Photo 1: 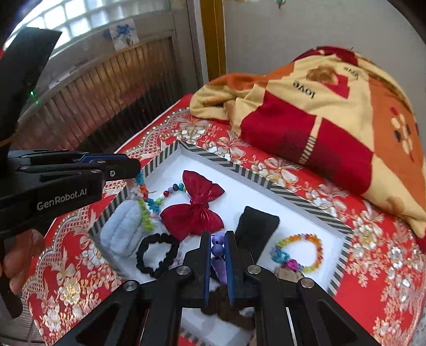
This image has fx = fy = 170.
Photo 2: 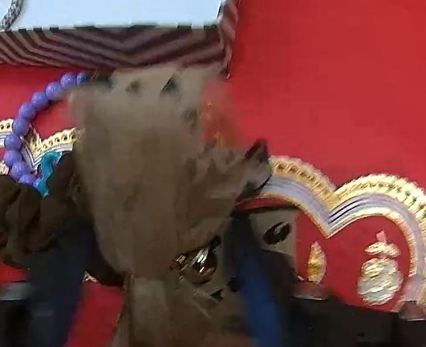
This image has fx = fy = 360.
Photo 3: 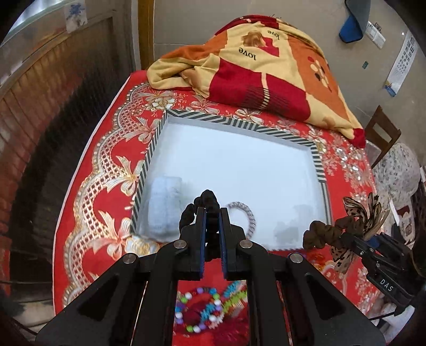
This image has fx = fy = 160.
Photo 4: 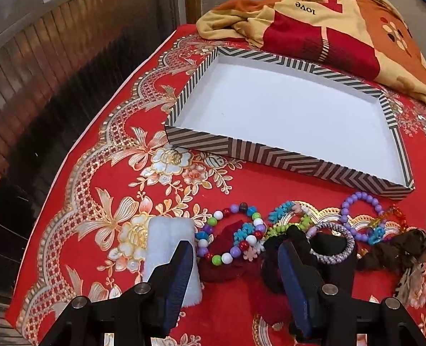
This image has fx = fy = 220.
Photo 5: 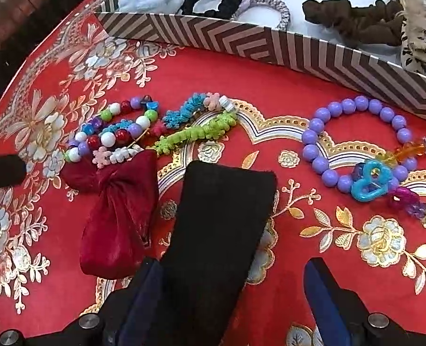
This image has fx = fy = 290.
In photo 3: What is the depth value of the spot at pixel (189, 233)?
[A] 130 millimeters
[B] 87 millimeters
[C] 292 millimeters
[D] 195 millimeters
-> B
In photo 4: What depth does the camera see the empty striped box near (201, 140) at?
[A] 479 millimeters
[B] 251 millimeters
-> B
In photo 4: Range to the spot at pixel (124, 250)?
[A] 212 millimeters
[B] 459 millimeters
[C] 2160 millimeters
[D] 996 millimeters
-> A
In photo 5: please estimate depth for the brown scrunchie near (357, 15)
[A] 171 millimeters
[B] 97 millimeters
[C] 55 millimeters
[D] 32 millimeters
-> A
